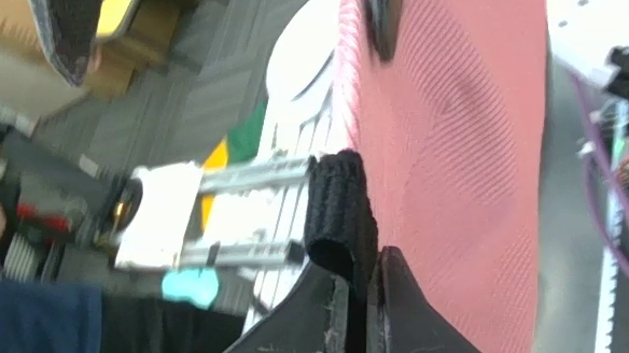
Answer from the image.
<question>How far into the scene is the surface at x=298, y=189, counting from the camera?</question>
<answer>Close to 88.0 cm.</answer>
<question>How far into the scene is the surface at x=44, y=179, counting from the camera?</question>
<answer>Close to 99.6 cm.</answer>
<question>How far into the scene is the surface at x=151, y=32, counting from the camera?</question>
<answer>Close to 351.6 cm.</answer>
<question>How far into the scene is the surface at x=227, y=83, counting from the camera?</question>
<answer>Close to 299.3 cm.</answer>
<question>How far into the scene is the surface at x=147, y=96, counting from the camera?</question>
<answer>Close to 364.3 cm.</answer>
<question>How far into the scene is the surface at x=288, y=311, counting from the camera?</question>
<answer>Close to 10.2 cm.</answer>
